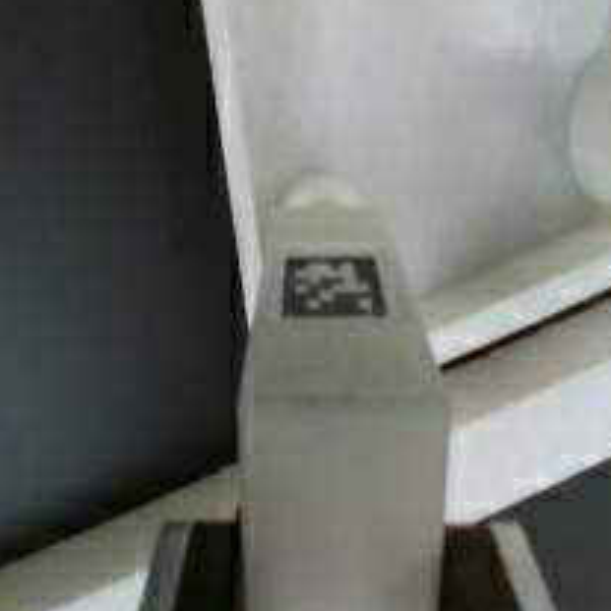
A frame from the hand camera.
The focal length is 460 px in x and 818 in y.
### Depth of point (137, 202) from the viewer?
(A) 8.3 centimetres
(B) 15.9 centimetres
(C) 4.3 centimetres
(B)

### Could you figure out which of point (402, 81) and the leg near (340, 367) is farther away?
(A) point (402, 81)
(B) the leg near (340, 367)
(A)

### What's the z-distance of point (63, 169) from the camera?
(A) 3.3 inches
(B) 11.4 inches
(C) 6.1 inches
(C)

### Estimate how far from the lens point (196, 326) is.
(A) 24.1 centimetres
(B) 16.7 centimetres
(B)

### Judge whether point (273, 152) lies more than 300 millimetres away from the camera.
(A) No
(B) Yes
(A)

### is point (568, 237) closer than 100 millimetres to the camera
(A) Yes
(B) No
(B)

